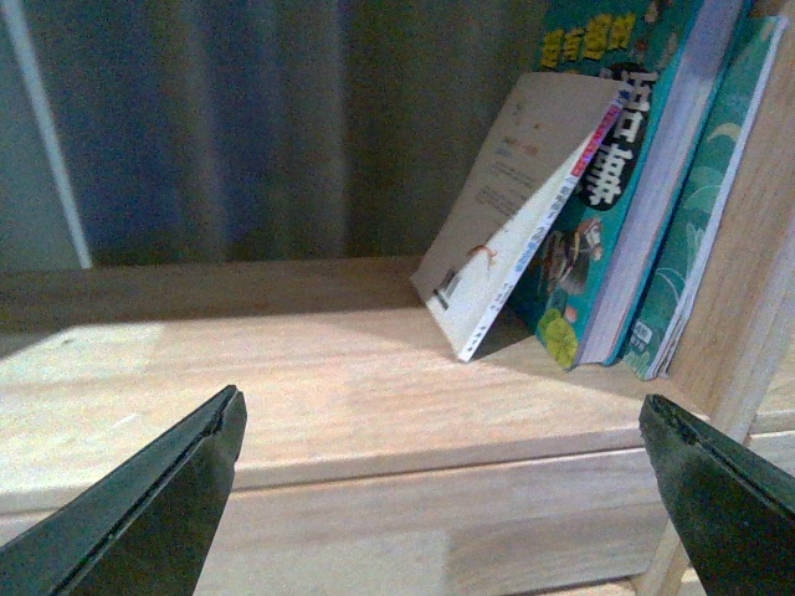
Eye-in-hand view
- Measured directly from the gripper's fingertips, is the booklet at most 40 cm away?
- yes
- Does the teal book have to move left or right to be centred horizontally in the picture?
- left
- which way does the paperback need to move to get to the booklet? left or right?
- right
- Would a 40 cm advance of the gripper leave its fingertips short of the spot where they're even with the teal book?
- no
- Is advancing the gripper 10 cm too little to take its fingertips up to the paperback?
- yes
